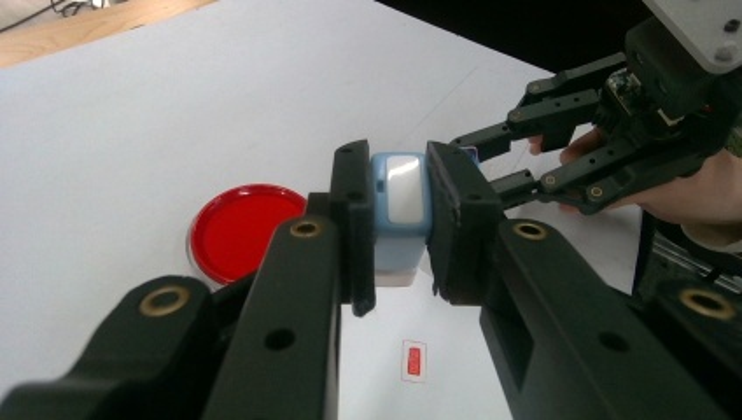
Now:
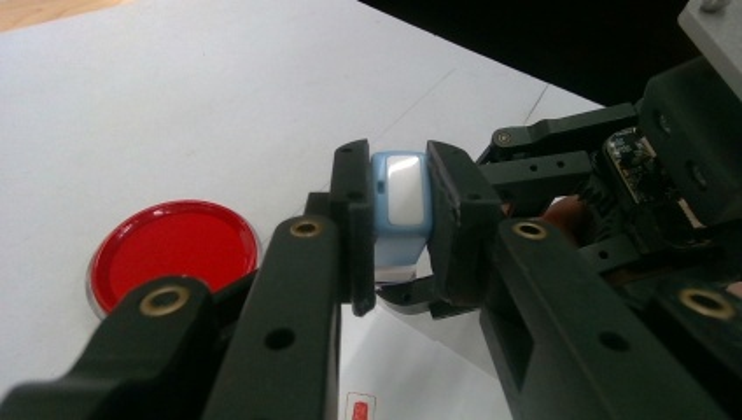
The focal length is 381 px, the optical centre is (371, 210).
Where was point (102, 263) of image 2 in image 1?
[198, 233]
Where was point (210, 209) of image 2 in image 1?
[282, 192]
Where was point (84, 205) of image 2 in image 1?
[173, 189]
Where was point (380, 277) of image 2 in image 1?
moved
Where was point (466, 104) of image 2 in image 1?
[489, 99]
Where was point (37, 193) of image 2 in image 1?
[134, 179]
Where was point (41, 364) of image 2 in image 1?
hidden
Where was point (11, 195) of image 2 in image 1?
[115, 181]
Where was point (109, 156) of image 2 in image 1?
[186, 148]
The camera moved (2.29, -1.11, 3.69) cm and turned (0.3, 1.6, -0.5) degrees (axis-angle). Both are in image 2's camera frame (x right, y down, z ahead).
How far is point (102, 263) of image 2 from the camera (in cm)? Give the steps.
In image 1: (198, 233)
Lens distortion: small
Without the rotation = (198, 233) rotated by (-0.3, -1.6, 0.5) degrees = (185, 234)
Parallax in x = 185 - 102 = 83 px
Pixels from centre = 185 - 371 = -186 px
Depth = (focal length * move right - pixels from centre * move ahead) / parallax = (381 * 2.29 - (-186) * 3.69) / 83 = (872.49 - (-686.34)) / 83 = 1558.83 / 83 = 18.8 cm
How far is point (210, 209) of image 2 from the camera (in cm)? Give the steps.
In image 1: (282, 192)
Lens distortion: small
Without the rotation = (282, 192) rotated by (-0.3, -1.6, 0.5) degrees = (271, 193)
Parallax in x = 271 - 210 = 61 px
Pixels from centre = 271 - 371 = -100 px
Depth = (focal length * move right - pixels from centre * move ahead) / parallax = (381 * 2.29 - (-100) * 3.69) / 61 = (872.49 - (-369)) / 61 = 1241.49 / 61 = 20.4 cm
